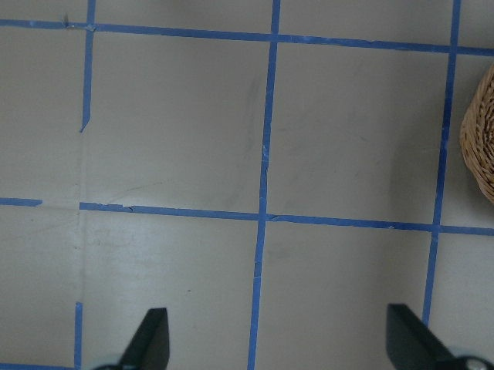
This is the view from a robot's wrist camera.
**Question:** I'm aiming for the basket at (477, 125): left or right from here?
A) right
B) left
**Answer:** A

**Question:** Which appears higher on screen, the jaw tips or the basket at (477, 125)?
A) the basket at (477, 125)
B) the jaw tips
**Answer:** A

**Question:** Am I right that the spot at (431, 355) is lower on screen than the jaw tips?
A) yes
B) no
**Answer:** A

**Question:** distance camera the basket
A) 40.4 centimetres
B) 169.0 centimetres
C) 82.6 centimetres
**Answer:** A

